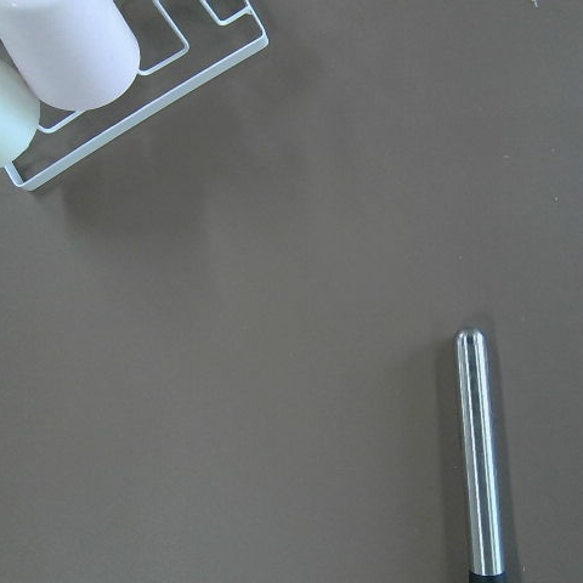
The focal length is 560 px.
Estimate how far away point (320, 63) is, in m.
0.45
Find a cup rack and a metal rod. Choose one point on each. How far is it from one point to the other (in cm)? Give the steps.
Cup rack: pixel (191, 39), depth ≈ 45.0 cm
Metal rod: pixel (487, 564), depth ≈ 40.0 cm
Offset in the image plane ≈ 45.4 cm
Depth offset = 45.0 - 40.0 = 5.0 cm
Distance = √(offset in the image plane² + depth offset²) = √(45.4² + 5.0²) = 45.7 cm
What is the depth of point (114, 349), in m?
0.44
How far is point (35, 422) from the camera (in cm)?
44.2
